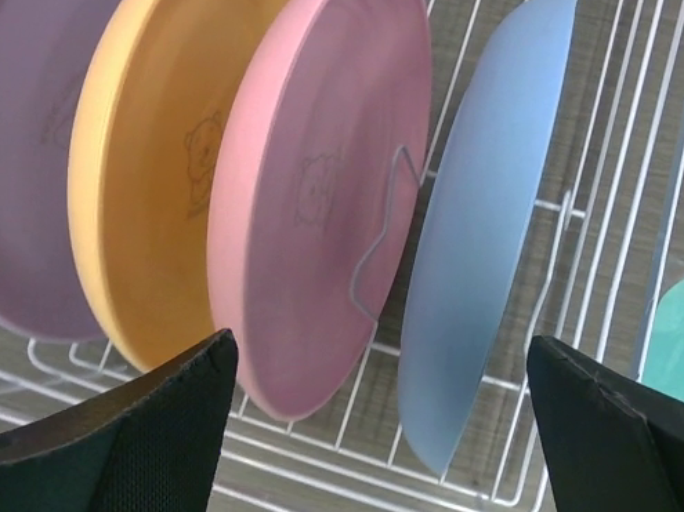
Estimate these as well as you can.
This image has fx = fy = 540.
Q1. If the frame stays fixed, which way must the picture move to put the yellow plate at (147, 260) in the centre, left or right?
A1. right

Q2. Is the horizontal gap from the lilac plate at (33, 4) to the right edge bigger than half the image width?
A2. yes

